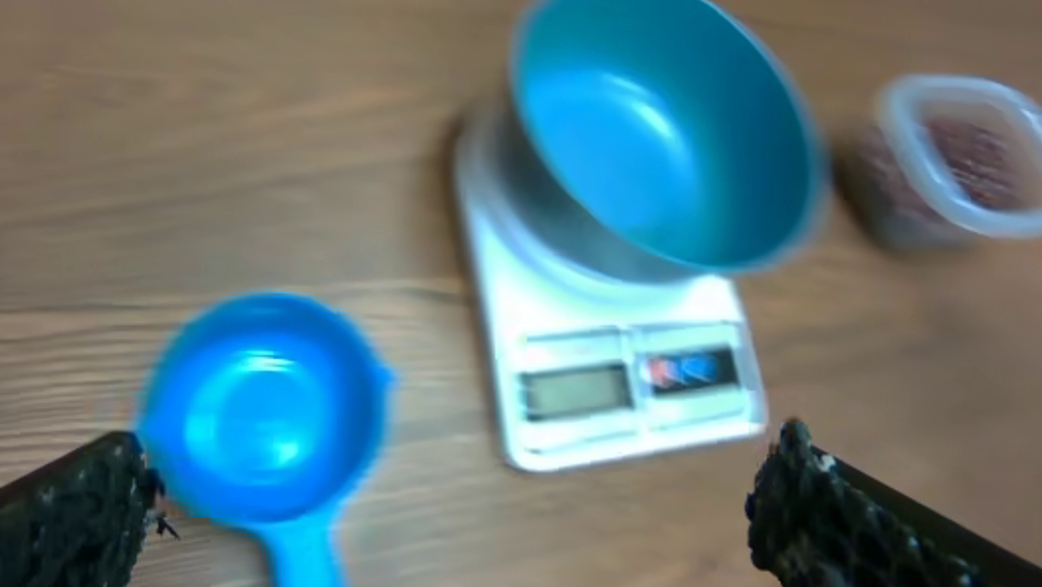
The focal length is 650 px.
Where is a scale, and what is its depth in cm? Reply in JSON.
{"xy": [625, 377], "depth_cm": 33.1}
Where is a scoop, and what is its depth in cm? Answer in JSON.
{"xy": [260, 419], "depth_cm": 27.5}
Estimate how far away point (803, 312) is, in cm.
41.9
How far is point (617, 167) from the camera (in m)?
0.36
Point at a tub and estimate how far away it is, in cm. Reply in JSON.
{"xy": [969, 161], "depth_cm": 47.0}
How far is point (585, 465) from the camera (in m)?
0.32
